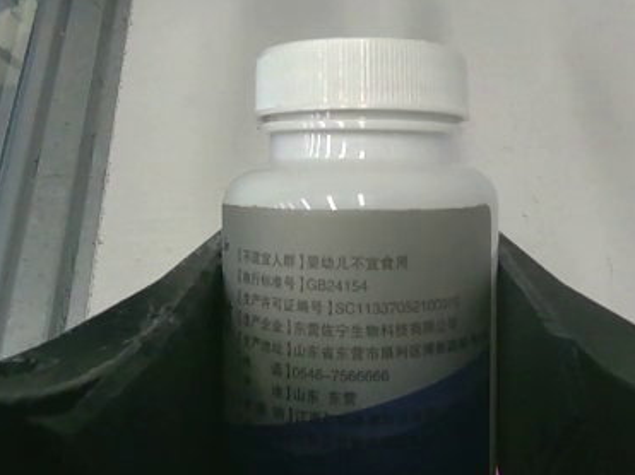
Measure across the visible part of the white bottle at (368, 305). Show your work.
Real size: about 4.4 cm
Edge pixels: (228, 305), (492, 305)
Size in pixels = 492 - 228 = 264 px
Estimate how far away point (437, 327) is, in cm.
10.2
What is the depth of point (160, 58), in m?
0.410
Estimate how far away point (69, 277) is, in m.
0.339
